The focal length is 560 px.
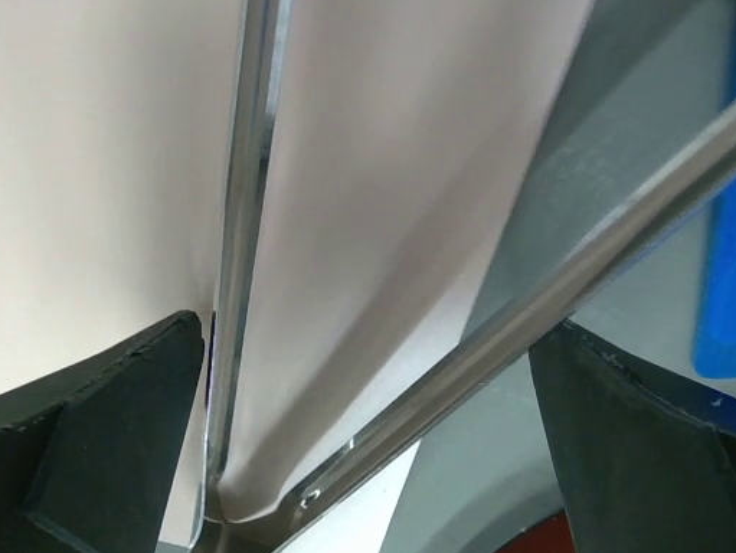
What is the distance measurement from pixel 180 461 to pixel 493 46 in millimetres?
150

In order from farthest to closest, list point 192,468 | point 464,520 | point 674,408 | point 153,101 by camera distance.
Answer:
point 464,520, point 192,468, point 153,101, point 674,408

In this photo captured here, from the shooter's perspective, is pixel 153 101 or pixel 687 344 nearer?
pixel 153 101

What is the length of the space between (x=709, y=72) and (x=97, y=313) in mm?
167

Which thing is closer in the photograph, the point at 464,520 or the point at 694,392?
the point at 694,392

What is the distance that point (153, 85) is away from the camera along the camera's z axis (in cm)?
12.8

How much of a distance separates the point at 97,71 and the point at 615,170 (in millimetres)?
127

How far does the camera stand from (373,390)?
165mm

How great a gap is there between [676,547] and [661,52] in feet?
0.34

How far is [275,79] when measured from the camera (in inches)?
4.98

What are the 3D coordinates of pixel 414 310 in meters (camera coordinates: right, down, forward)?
(0.012, 0.009, 0.153)

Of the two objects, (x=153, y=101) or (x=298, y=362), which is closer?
(x=153, y=101)

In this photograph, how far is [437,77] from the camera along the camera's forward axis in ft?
0.41

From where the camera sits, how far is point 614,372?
0.334 ft

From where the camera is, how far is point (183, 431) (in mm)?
137

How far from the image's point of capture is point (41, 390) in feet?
0.30

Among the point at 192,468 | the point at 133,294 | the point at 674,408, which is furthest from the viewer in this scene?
the point at 192,468

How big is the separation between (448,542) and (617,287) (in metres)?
0.12

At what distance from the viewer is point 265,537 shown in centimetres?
18.5

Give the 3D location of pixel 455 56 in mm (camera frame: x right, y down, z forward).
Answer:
(20, -49, 125)

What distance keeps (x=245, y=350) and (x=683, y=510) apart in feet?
0.37

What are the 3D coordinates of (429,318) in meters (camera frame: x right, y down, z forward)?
(0.017, 0.011, 0.154)

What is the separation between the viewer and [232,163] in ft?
0.45
